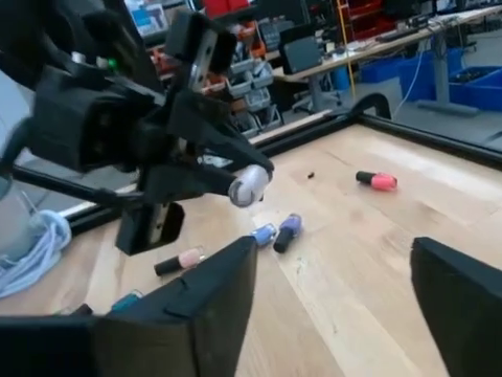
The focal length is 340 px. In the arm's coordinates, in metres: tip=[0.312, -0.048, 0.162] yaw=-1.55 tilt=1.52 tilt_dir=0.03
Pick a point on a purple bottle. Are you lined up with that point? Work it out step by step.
Purple bottle: pixel (291, 225)
Going straight down, the gripper lands: below the picture
Error right in the picture: about -0.061 m
Error up in the picture: about 0.270 m
Picture right, in the arm's axes = (cos(yaw), sin(yaw)) = (cos(-1.55), sin(-1.55)) = (0.021, -1.000)
Picture up, in the arm's axes = (-sin(yaw), cos(yaw)) = (1.000, 0.021)
Move = error right * picture right + error up * picture up = -0.061 * (0.021, -1.000) + 0.270 * (1.000, 0.021) = (0.269, 0.067) m
New position = tip + move = (0.312, -0.048) + (0.269, 0.067) = (0.581, 0.019) m
Distance to move = sqrt(0.269^2 + 0.067^2) = 0.277 m
Lined up (within 0.02 m)? 0.277 >= 0.02, so no
